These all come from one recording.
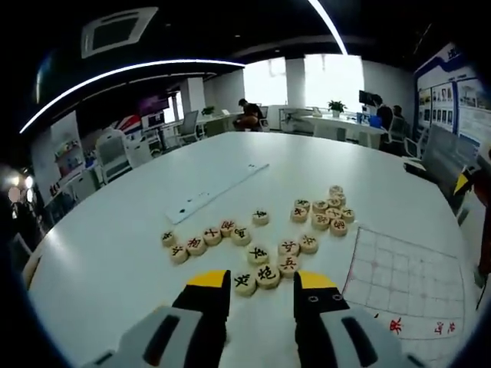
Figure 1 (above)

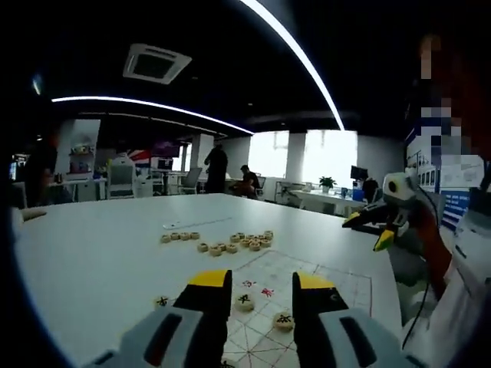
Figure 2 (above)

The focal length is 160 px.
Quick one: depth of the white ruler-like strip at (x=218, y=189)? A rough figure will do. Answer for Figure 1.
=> 35 cm.
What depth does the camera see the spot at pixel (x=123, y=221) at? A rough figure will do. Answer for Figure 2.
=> 41 cm.
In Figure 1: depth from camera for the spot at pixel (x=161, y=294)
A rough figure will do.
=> 14 cm.
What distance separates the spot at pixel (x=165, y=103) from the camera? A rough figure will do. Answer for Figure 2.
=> 306 cm.
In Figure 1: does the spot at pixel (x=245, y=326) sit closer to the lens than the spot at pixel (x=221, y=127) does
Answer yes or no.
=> Yes.
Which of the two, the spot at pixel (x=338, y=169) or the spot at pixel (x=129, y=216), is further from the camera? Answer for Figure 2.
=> The spot at pixel (x=338, y=169).
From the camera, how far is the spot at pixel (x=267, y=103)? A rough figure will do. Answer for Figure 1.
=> 456 cm.
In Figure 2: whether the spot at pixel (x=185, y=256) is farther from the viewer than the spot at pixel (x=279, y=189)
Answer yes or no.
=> No.
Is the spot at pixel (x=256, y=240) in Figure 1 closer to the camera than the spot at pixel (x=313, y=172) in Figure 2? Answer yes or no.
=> Yes.
